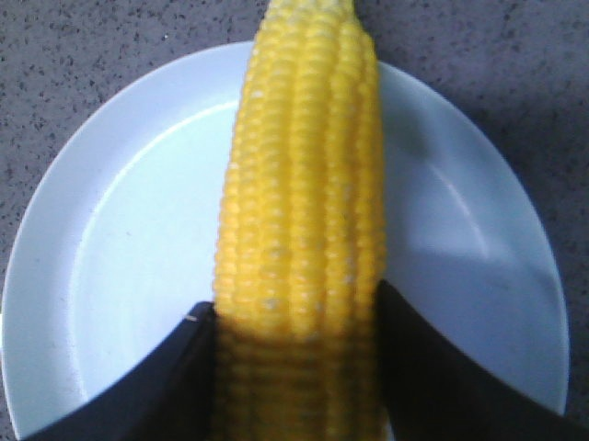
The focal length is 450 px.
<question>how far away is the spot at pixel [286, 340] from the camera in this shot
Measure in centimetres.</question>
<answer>roughly 9.8 centimetres</answer>
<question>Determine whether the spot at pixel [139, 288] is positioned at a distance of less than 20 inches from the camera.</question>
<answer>yes</answer>
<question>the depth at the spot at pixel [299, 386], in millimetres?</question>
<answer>roughly 96 millimetres</answer>
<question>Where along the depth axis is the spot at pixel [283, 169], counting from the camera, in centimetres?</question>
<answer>roughly 11.1 centimetres</answer>
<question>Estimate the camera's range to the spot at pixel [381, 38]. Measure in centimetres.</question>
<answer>roughly 16.4 centimetres</answer>
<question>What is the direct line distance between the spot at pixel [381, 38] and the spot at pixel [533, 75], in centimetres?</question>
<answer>roughly 5.2 centimetres</answer>
